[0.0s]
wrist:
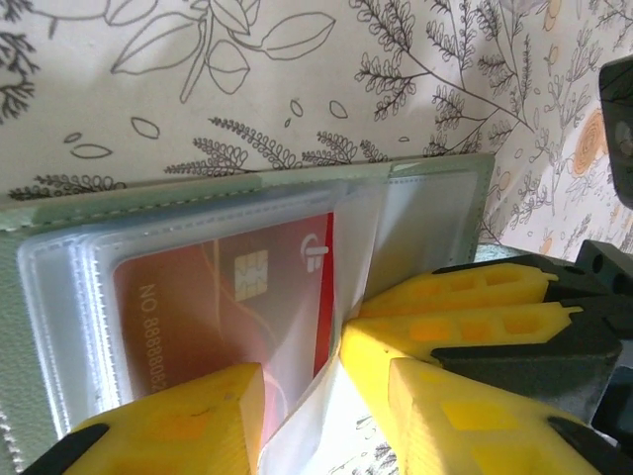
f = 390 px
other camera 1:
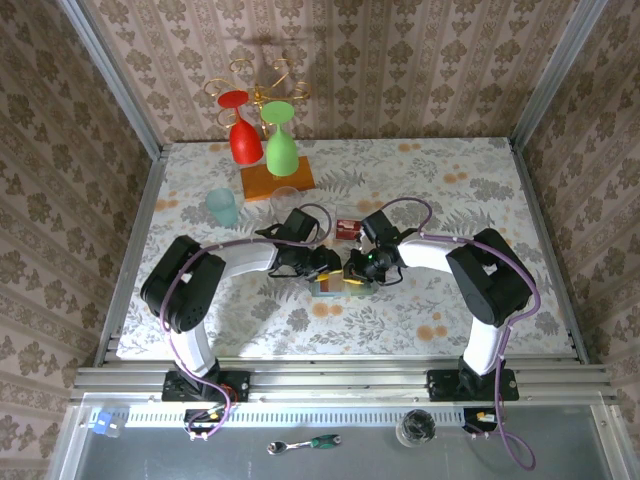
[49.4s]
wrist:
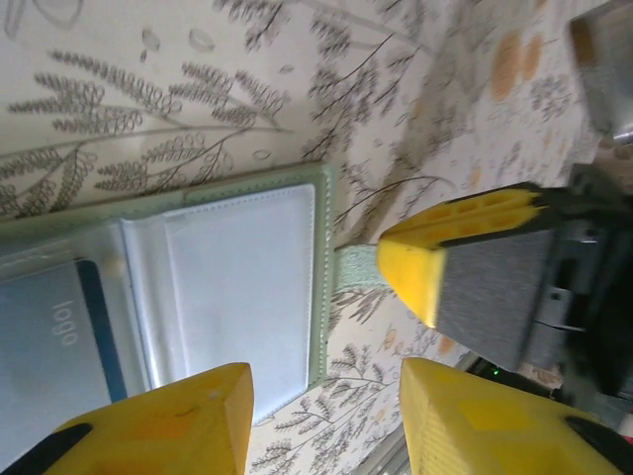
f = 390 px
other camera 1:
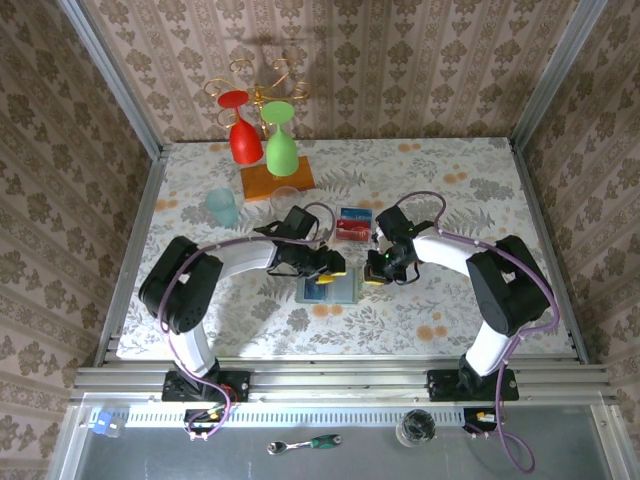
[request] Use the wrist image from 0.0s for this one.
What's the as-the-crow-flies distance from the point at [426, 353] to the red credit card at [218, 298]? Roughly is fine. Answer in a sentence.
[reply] The distance of the point at [426, 353] from the red credit card at [218, 298] is about 52 millimeters.
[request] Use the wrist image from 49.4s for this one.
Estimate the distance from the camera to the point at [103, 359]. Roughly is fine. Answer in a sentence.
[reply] The point at [103, 359] has a depth from the camera of 105 millimeters.
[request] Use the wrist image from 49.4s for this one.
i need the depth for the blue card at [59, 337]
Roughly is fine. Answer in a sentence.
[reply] From the lens, the blue card at [59, 337] is about 96 millimeters away.
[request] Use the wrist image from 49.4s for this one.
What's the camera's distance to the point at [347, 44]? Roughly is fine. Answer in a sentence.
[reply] Seen from the camera, the point at [347, 44] lies at a depth of 135 millimeters.
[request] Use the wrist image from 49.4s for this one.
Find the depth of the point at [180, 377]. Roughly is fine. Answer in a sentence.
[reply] The point at [180, 377] lies at roughly 126 millimeters from the camera.
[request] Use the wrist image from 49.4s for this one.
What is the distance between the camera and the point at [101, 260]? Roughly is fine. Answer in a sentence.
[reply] Seen from the camera, the point at [101, 260] lies at a depth of 97 millimeters.
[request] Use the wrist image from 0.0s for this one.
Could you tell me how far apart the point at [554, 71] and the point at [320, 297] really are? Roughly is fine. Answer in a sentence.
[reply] The segment joining the point at [554, 71] and the point at [320, 297] has a length of 150 millimeters.
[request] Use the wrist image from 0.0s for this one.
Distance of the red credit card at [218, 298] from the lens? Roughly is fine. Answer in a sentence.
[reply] The distance from the camera to the red credit card at [218, 298] is 80 millimeters.
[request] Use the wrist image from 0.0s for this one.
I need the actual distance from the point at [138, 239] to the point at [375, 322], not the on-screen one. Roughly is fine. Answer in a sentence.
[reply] The estimated distance from the point at [375, 322] to the point at [138, 239] is 72 millimeters.
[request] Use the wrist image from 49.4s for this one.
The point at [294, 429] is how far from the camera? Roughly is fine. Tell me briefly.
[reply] The scene depth at the point at [294, 429] is 194 millimeters.
